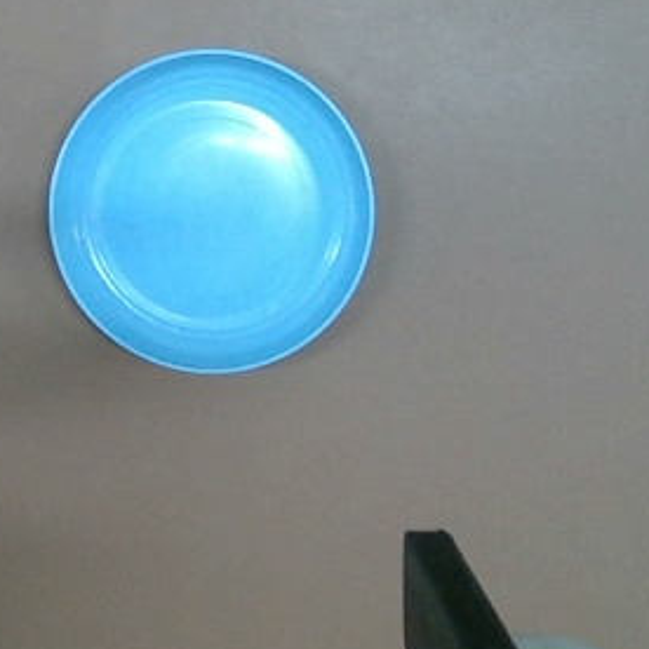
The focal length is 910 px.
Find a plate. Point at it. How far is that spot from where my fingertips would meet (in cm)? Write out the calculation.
Where the fingertips would meet: pixel (136, 549), depth ≈ 16.4 cm
Plate: pixel (215, 184), depth ≈ 56.2 cm
Forward = object depth - fingertip depth = 56.2 - 16.4 = 39.8 cm
Right of the fingertips ≈ 2.2 cm
Down from the fingertips ≈ -8.0 cm
Straight-line distance = √(forward² + right² + down²) = √(39.8² + 2.2² + (-8.0)²) = 40.7 cm
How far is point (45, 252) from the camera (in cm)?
58.1
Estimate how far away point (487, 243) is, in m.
0.559
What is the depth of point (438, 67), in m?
0.550
